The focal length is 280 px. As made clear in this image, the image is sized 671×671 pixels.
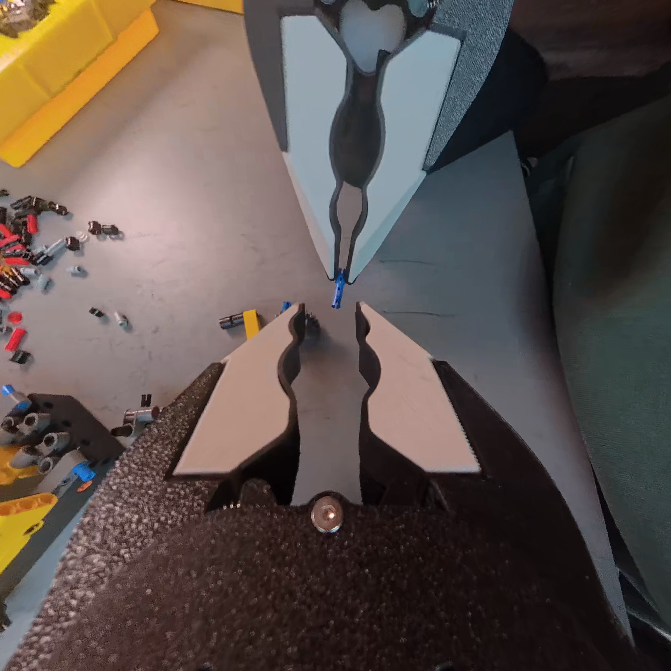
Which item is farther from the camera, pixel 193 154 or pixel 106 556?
pixel 193 154

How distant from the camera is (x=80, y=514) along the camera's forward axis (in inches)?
6.30

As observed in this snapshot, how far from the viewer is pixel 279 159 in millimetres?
223

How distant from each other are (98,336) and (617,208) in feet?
1.044

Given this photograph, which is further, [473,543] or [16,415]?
[16,415]

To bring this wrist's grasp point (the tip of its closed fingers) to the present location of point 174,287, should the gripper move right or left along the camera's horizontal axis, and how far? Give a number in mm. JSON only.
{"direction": "left", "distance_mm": 113}

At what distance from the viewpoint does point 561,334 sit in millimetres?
147

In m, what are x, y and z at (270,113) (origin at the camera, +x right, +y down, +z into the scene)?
(-0.027, -0.091, 0.115)

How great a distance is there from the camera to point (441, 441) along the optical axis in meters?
0.070

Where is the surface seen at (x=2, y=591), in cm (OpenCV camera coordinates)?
(-17.1, 13.2, 14.5)

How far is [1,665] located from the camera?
143mm

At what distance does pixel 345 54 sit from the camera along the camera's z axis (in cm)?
10.2

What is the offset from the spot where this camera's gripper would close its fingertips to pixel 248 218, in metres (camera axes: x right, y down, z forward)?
(-0.065, -0.072, 0.057)

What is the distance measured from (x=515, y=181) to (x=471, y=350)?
0.133 metres

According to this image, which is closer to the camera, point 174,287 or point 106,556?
point 106,556

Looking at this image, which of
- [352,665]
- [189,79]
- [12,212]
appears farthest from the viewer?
[189,79]

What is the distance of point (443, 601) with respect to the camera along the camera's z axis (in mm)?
42

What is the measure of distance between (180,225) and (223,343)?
0.102 metres

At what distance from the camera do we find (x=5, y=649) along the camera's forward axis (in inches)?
5.68

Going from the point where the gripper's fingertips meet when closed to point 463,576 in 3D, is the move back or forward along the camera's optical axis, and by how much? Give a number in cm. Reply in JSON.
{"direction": "back", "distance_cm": 10.8}

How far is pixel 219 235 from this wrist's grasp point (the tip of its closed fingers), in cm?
11.7

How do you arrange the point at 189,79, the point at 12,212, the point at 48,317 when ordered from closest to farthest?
1. the point at 48,317
2. the point at 12,212
3. the point at 189,79

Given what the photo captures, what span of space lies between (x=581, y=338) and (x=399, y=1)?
0.521 ft

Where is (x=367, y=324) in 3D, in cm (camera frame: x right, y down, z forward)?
(1.3, -0.5, 11.9)

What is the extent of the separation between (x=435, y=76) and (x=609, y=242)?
0.118 m

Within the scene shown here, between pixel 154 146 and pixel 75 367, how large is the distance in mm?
187

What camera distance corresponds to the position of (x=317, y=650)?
1.49 inches
